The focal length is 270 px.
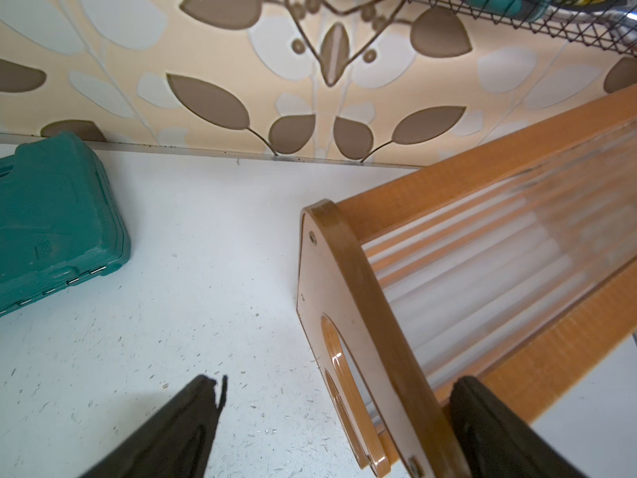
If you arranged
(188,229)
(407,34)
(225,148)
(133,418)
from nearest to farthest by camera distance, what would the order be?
(407,34) < (133,418) < (188,229) < (225,148)

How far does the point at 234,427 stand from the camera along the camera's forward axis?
33.2 cm

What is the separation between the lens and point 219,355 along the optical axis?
357 mm

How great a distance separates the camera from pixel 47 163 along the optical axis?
0.368 meters

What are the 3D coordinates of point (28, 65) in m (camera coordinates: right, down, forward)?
(-0.355, -0.200, 0.353)

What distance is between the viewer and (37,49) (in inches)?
13.16

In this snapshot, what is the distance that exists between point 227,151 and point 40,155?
0.233 meters

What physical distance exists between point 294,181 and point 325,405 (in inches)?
12.45

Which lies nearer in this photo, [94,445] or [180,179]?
[94,445]

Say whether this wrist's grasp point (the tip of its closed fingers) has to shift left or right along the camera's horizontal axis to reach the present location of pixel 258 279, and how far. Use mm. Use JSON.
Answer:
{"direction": "left", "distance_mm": 93}

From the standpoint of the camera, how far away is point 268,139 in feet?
1.509

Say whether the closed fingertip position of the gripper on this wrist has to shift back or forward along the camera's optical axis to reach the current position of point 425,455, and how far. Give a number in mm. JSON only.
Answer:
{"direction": "back", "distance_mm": 20}

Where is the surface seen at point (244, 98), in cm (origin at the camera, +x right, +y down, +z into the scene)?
(-10.4, -18.8, 38.7)

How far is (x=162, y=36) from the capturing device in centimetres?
31.6

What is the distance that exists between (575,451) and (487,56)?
20.39 inches

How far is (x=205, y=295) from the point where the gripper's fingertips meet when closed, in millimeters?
329

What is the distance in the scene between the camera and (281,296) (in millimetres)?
389

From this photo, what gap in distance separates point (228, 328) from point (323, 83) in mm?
336

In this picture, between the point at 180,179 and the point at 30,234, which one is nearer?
the point at 30,234

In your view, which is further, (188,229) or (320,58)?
(188,229)

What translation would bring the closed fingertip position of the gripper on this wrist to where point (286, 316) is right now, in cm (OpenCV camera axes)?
(-5.0, 5.3, 28.5)

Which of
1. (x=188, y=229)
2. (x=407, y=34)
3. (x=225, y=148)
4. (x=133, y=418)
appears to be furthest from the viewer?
(x=225, y=148)

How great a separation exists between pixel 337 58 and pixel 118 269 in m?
0.391

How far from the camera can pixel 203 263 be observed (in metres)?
0.396

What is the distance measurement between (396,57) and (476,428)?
37.2cm

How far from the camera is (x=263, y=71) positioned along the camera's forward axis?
13.74 inches

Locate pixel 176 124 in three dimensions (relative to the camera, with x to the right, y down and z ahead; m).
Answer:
(-0.220, -0.168, 0.431)
